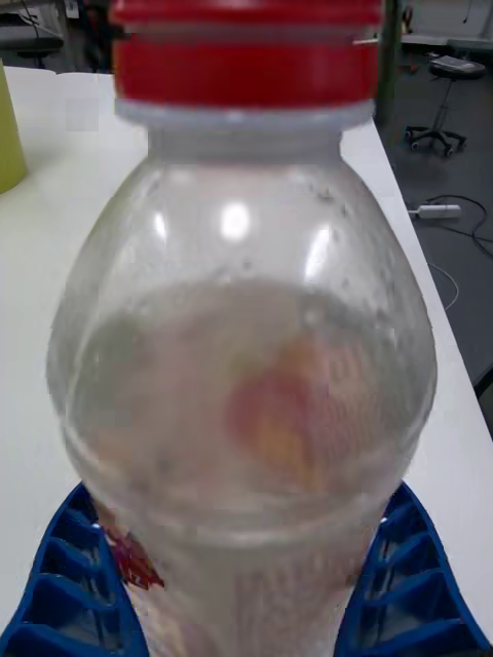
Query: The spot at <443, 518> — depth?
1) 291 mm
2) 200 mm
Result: 2
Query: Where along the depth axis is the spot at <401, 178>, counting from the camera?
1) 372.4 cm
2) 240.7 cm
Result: 2
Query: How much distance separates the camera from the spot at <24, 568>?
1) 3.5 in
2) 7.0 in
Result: 2
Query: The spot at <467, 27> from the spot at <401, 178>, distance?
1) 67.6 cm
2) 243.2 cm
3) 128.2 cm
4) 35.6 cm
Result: 2
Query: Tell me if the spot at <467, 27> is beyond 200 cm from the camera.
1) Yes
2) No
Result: 1
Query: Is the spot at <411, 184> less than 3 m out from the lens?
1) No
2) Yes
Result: 2
